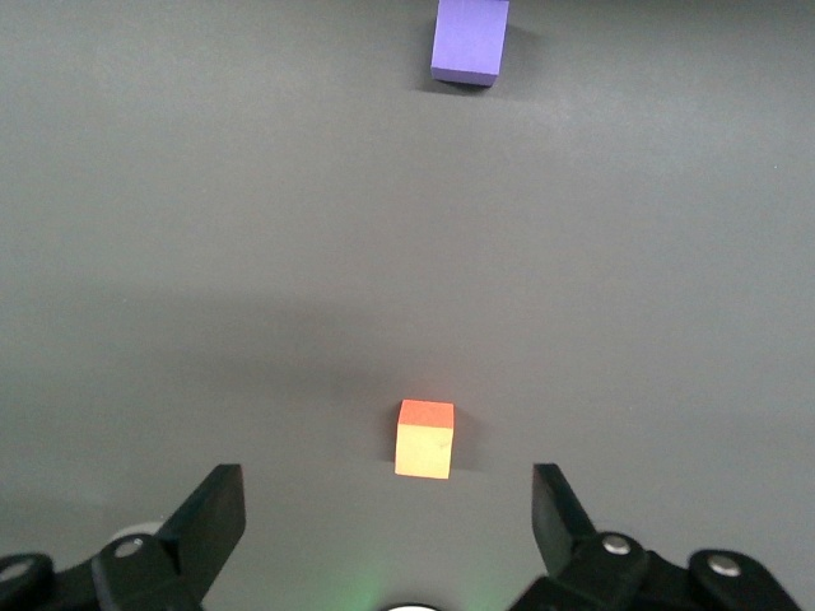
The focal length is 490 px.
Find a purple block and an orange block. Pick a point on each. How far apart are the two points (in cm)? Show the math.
Purple block: pixel (471, 26), depth ≈ 42.7 cm
Orange block: pixel (425, 420), depth ≈ 54.0 cm
Difference in the image plane ≈ 37.2 cm
Depth difference = 54.0 − 42.7 = 11.3 cm
Total distance = √(difference in the image plane² + depth difference²) = √(37.2² + 11.3²) = 38.9 cm
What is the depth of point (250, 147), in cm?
52.6
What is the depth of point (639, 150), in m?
0.50
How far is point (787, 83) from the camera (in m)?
0.47
